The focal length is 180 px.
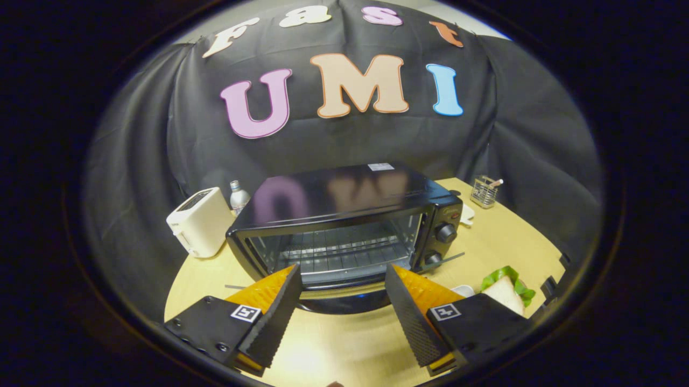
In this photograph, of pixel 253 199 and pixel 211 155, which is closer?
pixel 253 199

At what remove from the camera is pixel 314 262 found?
0.314 m

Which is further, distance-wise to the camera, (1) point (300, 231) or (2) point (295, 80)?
(2) point (295, 80)

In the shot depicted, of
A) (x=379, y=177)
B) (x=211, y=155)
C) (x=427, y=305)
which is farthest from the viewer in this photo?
(x=211, y=155)

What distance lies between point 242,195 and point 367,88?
57.6cm

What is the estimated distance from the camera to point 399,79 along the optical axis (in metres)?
0.502

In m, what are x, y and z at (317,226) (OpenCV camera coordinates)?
(-0.035, 0.033, 0.191)

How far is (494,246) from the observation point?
0.322 m

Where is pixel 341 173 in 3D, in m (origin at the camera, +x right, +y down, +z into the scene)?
(-0.014, -0.061, 0.337)

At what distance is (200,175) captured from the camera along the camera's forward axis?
0.572 meters

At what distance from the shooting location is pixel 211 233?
1.207 ft

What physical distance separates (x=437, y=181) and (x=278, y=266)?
756mm

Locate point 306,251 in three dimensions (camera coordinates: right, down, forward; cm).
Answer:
(-8.6, 11.8, 33.5)

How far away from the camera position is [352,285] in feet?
0.892

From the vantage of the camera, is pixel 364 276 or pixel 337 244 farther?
pixel 337 244

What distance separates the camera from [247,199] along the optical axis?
41.1 cm

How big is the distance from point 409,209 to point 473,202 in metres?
0.518

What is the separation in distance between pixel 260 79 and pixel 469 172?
3.547 ft

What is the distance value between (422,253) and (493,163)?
960 millimetres

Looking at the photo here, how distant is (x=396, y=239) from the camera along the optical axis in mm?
341

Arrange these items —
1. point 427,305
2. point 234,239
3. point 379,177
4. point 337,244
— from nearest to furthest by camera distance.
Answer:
point 427,305, point 234,239, point 379,177, point 337,244

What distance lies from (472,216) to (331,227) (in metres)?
0.479

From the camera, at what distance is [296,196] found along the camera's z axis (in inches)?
9.88
